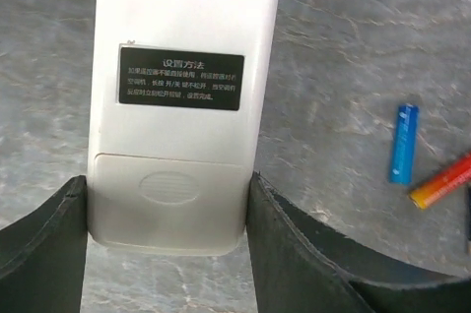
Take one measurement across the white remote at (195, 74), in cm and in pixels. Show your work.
Physical size: about 5.2 cm
Edges: (93, 69), (265, 78)
Size in pixels = sqrt((265 - 93)^2 + (78 - 69)^2) = 172 px
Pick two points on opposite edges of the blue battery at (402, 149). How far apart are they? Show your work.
Physical size: about 4.3 cm
Edges: (399, 183), (408, 104)
Size in pixels = sqrt((408 - 399)^2 + (183 - 104)^2) = 80 px
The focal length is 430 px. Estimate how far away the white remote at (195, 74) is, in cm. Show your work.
Distance from the camera = focal length * physical size / size in pixels = 430 * 5.2 / 172 = 13.0 cm
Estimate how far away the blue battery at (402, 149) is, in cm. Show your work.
Distance from the camera = focal length * physical size / size in pixels = 430 * 4.3 / 80 = 23.1 cm
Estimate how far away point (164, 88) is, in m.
0.128
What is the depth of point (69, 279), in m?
0.110
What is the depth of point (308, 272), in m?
0.078
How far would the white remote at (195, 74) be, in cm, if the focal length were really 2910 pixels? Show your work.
Distance from the camera = focal length * physical size / size in pixels = 2910 * 5.2 / 172 = 88.0 cm
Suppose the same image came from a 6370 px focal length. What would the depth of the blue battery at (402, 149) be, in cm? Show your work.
Distance from the camera = focal length * physical size / size in pixels = 6370 * 4.3 / 80 = 342.4 cm
